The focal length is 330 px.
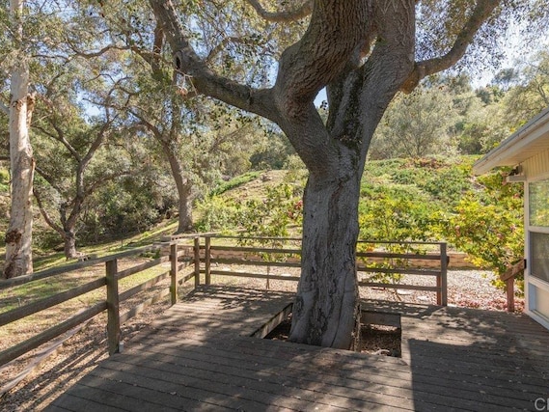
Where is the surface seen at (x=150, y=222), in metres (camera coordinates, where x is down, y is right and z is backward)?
(0.83, -6.25, -17.08)

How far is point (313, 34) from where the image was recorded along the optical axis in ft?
9.70

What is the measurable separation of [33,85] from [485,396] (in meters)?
12.8

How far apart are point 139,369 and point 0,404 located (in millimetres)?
1322

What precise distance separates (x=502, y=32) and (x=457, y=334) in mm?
5603

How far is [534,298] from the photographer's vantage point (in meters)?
4.26

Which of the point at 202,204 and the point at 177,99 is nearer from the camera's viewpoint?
the point at 177,99

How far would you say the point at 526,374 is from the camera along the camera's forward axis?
277cm

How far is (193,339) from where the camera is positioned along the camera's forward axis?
3696 millimetres

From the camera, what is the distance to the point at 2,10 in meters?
6.42

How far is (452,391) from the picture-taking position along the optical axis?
2565 millimetres

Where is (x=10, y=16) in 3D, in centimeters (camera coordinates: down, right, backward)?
(-363, -506, -654)

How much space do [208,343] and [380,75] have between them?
12.0 ft

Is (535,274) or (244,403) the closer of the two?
(244,403)

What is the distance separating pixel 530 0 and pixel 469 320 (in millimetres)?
5685

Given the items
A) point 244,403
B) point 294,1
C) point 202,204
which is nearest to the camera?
point 244,403

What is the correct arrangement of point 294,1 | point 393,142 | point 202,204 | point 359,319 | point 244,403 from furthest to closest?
point 393,142, point 202,204, point 294,1, point 359,319, point 244,403

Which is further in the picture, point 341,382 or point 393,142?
point 393,142

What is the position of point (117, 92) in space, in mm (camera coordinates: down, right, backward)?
(-3804, -5243, -11279)

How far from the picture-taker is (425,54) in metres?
6.07

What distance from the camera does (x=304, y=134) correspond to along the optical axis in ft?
11.5

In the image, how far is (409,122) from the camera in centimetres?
2256

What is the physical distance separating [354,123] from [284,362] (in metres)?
2.71
